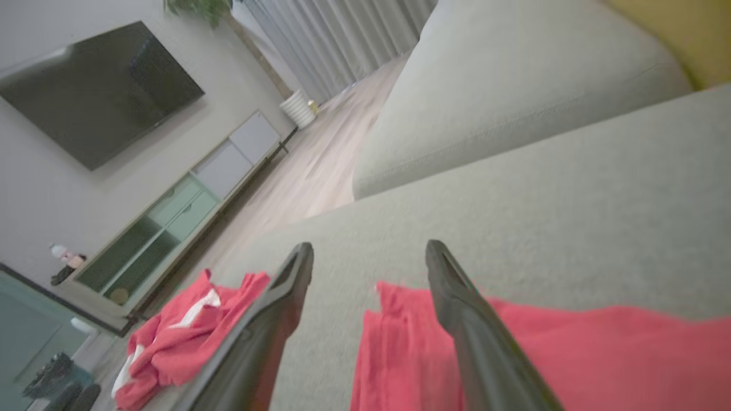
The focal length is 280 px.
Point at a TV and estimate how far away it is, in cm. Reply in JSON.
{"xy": [92, 92], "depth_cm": 192.0}
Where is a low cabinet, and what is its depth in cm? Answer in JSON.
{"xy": [188, 212], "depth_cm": 205.2}
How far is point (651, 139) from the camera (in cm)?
21.1
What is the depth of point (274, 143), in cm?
283.0
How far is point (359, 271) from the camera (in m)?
0.293
